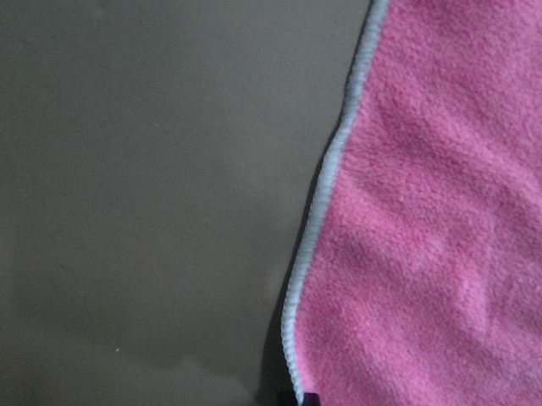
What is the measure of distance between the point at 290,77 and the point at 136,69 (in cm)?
5.8

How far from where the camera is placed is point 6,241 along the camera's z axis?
15.1 centimetres

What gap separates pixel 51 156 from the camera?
148 millimetres

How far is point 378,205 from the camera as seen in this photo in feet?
0.516

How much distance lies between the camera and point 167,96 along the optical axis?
149 millimetres

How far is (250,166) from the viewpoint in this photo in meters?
0.154

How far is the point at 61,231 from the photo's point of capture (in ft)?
0.497

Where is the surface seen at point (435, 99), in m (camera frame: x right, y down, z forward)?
(0.064, -0.042, 0.154)

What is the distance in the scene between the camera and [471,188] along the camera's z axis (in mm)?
158

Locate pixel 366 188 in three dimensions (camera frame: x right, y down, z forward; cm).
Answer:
(3.8, -0.7, 15.7)

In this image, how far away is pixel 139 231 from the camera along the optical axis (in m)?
0.154

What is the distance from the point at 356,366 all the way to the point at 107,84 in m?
0.148

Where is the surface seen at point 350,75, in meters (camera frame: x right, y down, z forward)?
(0.031, -0.050, 0.153)

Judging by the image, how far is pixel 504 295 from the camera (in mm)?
165

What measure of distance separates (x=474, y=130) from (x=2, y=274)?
0.193m

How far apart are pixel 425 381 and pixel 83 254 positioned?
14.9cm

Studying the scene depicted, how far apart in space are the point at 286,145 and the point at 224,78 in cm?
3.5
